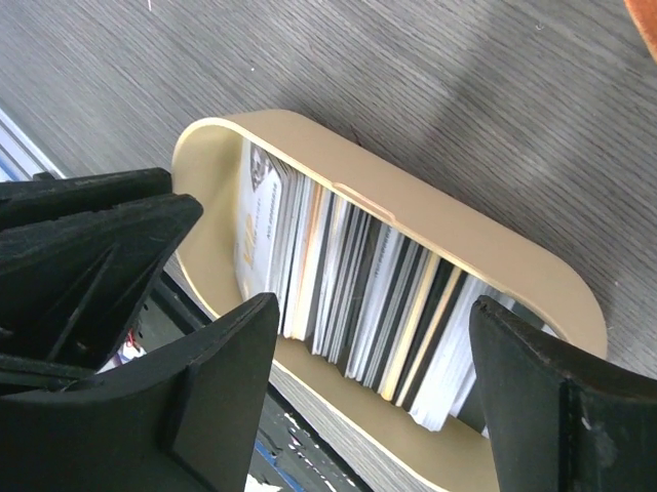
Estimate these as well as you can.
State the distance between the gripper fingertips and the card holder at (443,456).
Answer:
7.9cm
